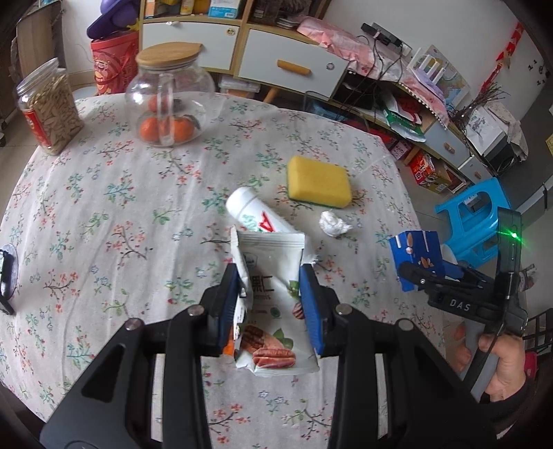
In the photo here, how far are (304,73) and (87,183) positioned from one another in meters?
0.723

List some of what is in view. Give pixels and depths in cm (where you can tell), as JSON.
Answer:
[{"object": "flowered tablecloth", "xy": [103, 207], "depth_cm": 19.8}, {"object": "blue stool", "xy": [473, 214]}, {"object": "white bottle", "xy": [255, 214], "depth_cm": 21.9}, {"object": "yellow sponge", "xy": [319, 186], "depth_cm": 26.8}, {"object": "white nut-snack packet", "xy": [269, 252], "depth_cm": 11.9}, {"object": "crumpled tissue", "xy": [333, 224], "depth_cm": 26.4}]

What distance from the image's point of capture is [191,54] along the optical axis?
0.607 ft

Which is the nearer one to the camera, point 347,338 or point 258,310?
point 347,338

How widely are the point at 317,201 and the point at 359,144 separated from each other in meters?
0.221

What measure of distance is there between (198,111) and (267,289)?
0.849ft

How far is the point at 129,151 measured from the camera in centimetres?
24.3

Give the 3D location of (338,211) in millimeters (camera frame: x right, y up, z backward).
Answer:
(102, 8, -296)

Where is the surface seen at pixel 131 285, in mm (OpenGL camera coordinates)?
(-136, -69, -173)

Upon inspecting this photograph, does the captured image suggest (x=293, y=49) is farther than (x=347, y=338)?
Yes

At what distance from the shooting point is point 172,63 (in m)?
0.176

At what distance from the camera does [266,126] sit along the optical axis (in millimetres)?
341

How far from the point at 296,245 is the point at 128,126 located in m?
0.323

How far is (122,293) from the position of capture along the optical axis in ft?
0.544

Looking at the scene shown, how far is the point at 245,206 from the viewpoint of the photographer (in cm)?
22.1

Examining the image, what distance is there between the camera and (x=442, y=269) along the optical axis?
20.0 centimetres

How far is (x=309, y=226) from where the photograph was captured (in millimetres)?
271

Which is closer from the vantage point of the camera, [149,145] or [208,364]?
[208,364]
